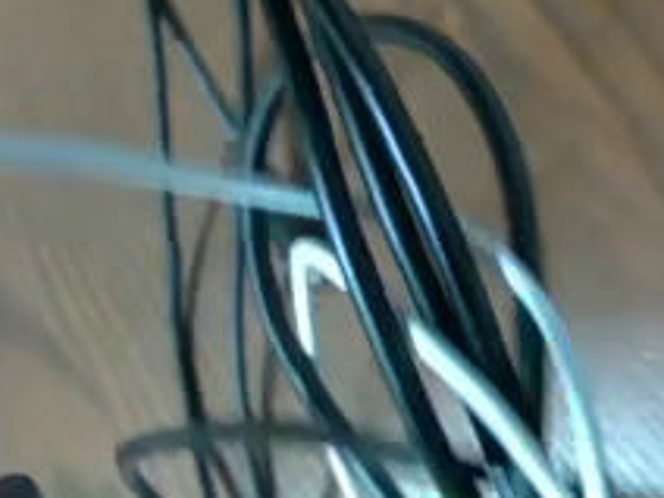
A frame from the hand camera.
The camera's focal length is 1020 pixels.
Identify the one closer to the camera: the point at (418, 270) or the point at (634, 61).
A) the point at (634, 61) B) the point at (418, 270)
B)
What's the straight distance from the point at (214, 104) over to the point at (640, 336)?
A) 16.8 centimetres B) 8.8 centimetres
A)
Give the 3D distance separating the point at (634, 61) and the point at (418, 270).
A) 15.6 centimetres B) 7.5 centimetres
A)
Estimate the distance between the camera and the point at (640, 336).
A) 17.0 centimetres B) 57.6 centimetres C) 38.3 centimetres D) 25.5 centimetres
D)
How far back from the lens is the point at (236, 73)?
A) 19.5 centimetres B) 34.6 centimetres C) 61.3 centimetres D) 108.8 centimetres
B)
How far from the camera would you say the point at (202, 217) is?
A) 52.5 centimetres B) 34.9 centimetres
B)
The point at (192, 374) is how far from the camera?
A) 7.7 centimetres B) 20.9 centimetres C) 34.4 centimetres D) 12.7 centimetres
C)
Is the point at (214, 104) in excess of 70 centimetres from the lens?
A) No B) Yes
A)
